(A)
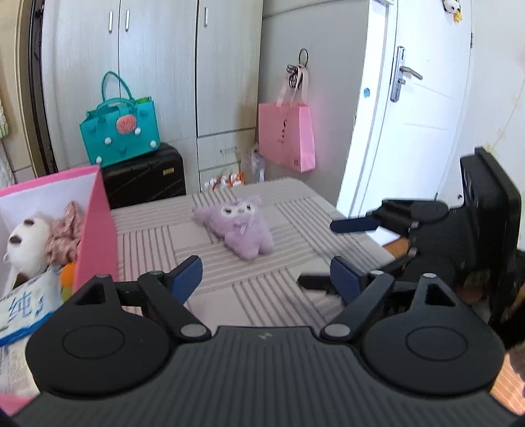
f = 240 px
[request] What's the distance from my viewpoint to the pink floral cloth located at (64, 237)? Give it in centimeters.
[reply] 23.7 centimeters
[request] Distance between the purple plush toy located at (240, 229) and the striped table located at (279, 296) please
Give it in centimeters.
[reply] 10.0 centimeters
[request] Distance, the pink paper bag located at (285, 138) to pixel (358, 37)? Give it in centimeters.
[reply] 50.2 centimeters
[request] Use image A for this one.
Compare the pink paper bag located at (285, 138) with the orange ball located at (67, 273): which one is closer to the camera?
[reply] the orange ball
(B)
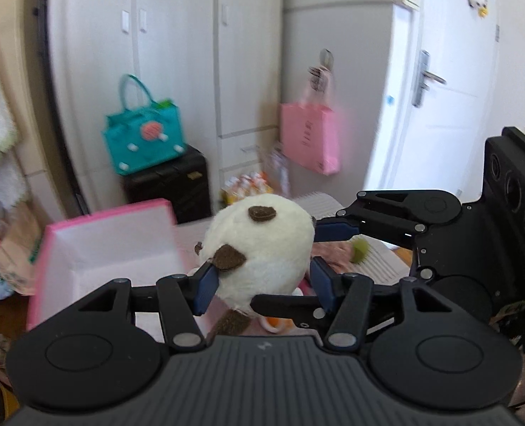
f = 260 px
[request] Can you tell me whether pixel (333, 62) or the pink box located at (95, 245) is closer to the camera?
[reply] the pink box located at (95, 245)
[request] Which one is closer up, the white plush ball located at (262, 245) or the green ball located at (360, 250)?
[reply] the white plush ball
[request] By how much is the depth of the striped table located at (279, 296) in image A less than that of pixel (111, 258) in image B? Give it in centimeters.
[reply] 12.6 centimeters
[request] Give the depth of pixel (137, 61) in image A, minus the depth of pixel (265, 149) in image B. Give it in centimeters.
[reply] -64.2 centimeters
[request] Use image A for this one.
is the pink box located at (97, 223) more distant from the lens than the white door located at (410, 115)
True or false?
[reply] false
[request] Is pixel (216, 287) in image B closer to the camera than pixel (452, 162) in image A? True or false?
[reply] true
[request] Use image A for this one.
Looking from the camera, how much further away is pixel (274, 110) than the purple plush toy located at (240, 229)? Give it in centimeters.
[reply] 69.5 centimeters
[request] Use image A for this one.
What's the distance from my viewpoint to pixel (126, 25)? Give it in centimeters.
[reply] 67.9 centimeters
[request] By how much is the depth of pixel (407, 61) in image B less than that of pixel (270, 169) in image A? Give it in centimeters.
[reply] 58.1 centimeters
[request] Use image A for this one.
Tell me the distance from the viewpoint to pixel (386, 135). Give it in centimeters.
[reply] 84.5 centimeters
